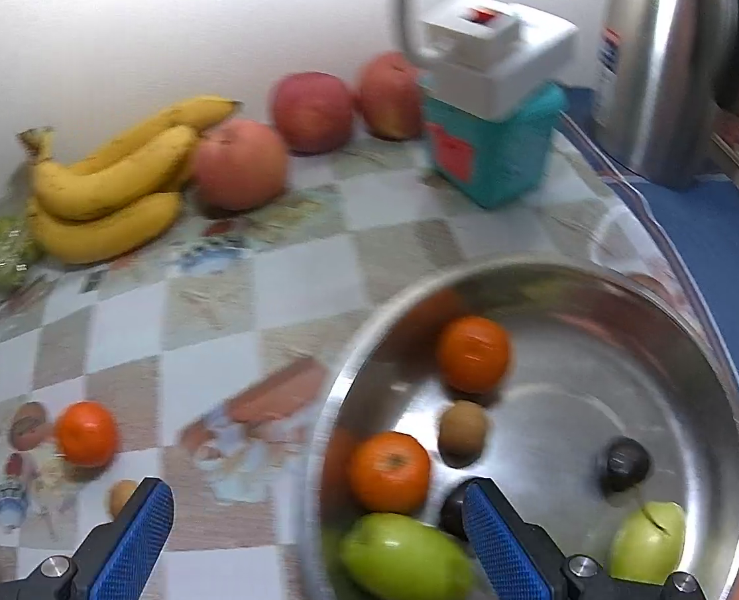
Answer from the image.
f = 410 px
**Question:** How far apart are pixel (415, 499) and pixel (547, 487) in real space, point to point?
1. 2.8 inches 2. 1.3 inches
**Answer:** 1. 2.8 inches

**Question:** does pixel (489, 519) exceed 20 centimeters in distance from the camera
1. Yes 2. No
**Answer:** 2. No

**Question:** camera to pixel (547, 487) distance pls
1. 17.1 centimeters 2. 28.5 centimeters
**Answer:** 1. 17.1 centimeters

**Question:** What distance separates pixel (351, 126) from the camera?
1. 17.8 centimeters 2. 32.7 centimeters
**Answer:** 2. 32.7 centimeters

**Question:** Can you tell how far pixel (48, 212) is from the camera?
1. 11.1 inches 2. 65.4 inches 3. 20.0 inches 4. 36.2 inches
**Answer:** 1. 11.1 inches

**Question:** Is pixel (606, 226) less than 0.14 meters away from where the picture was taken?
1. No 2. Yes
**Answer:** 1. No

